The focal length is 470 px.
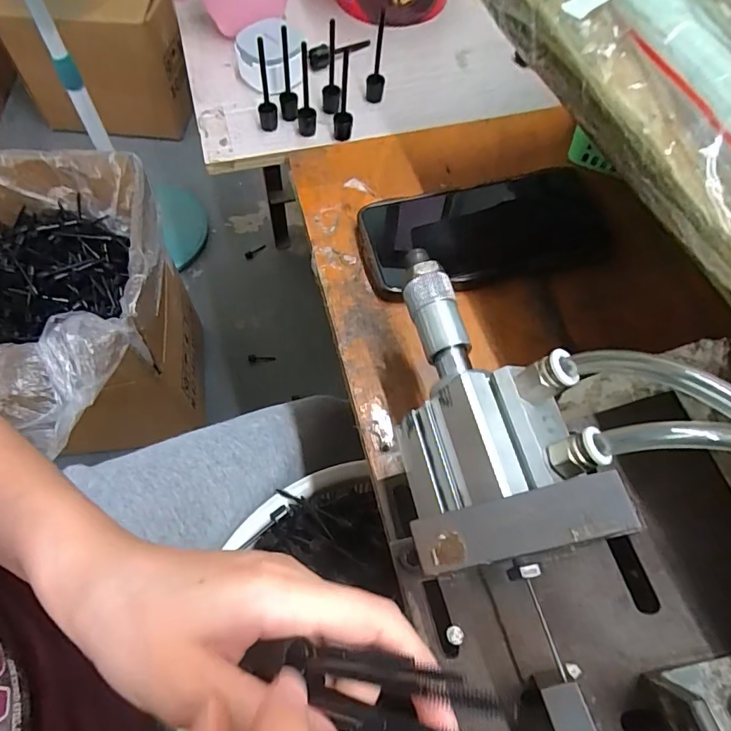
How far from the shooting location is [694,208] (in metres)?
0.19

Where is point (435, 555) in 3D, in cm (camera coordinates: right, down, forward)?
(2.3, 6.7, 16.0)

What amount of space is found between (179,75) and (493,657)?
1524 mm

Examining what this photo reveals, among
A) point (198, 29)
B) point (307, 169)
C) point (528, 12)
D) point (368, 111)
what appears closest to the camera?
point (528, 12)

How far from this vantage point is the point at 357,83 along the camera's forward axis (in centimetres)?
41.9

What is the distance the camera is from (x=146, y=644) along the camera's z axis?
0.449 feet

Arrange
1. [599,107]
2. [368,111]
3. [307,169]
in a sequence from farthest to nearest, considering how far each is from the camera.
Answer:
[368,111], [307,169], [599,107]

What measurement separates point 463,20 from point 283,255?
833 mm

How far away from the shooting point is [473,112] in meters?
0.44

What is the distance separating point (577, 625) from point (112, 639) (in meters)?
0.18

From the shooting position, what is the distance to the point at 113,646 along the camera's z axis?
0.14 m

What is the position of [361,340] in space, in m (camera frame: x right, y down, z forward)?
(-0.005, -0.013, 0.311)

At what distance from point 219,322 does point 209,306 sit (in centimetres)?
6.0

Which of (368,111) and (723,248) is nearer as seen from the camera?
(723,248)

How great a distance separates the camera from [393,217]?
1.361ft

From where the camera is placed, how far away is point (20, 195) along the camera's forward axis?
78.8 cm

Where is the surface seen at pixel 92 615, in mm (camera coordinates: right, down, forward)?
(-93, 85, 143)

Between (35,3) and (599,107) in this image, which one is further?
(35,3)

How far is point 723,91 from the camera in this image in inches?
7.74

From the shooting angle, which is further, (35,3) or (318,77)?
(35,3)

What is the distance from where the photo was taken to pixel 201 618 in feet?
0.46

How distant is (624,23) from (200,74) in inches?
13.48

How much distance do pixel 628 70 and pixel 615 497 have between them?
17.7 centimetres
